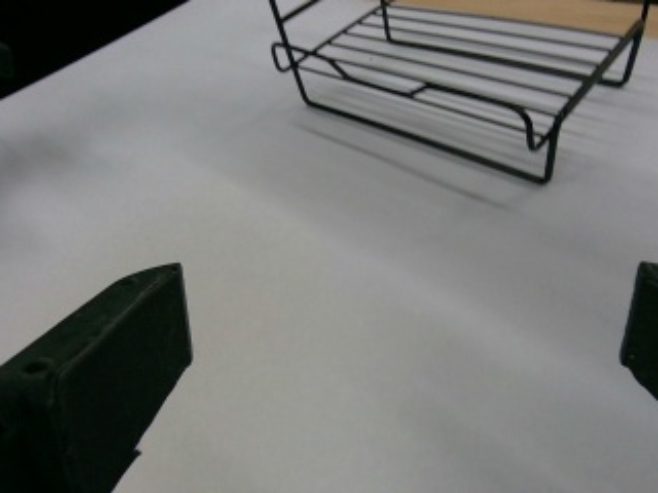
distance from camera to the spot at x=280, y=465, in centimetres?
17.6 cm
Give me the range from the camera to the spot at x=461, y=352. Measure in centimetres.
18.6 cm
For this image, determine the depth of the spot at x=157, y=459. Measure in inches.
7.5 in
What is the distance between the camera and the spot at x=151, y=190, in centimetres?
32.7 cm
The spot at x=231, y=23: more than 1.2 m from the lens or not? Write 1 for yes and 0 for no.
0
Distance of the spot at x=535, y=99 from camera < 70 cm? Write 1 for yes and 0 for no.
1
